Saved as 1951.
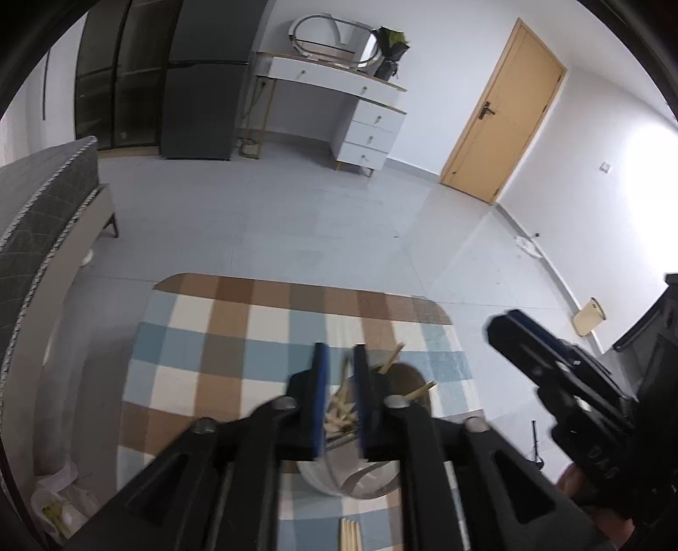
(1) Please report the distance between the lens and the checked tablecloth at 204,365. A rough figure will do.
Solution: 32 cm
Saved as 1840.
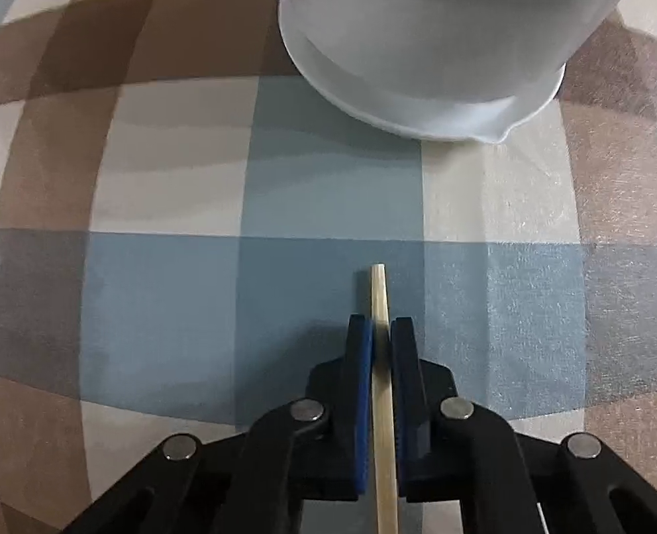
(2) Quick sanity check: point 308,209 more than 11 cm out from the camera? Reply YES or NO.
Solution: YES
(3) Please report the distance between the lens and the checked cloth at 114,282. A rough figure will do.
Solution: 14 cm
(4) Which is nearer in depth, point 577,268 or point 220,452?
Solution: point 220,452
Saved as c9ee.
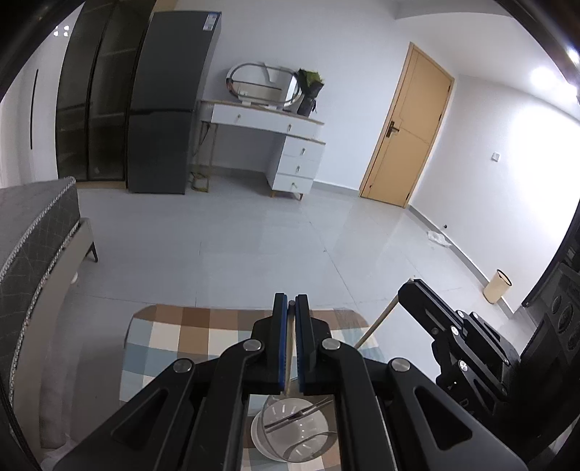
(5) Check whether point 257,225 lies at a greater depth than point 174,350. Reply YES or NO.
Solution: YES
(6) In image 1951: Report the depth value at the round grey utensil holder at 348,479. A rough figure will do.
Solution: 18 cm
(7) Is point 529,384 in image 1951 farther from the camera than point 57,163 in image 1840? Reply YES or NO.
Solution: YES
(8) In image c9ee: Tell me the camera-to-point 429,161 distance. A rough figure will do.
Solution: 254 cm
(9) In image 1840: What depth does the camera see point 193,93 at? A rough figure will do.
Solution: 15 cm
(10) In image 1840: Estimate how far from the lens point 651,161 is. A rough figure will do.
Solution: 14 cm
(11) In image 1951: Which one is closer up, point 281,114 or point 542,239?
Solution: point 281,114
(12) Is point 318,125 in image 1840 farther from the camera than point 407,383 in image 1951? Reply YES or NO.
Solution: NO
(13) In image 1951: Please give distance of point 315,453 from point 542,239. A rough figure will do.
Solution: 307 cm
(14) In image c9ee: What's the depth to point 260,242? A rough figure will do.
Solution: 135 cm
